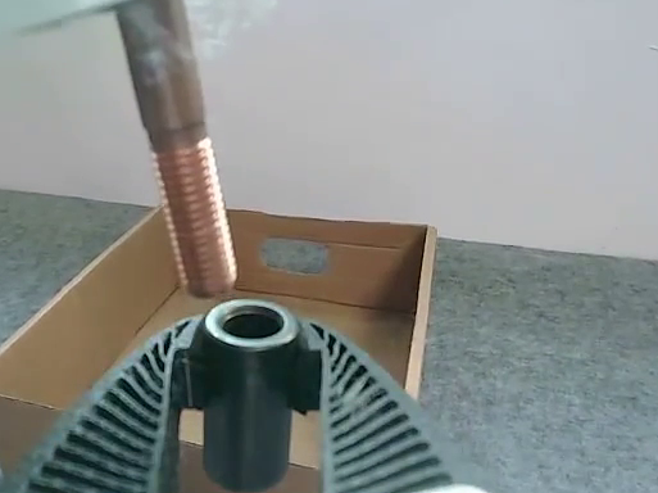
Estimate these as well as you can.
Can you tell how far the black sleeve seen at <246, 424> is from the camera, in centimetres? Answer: 11.4 cm.
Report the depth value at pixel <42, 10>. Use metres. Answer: 0.087 m.
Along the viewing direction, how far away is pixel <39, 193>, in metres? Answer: 0.597 m.
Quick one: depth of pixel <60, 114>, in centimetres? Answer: 53.7 cm.
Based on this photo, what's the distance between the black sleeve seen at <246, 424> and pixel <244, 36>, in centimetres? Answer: 39.0 cm.
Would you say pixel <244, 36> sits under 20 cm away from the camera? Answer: Nope.
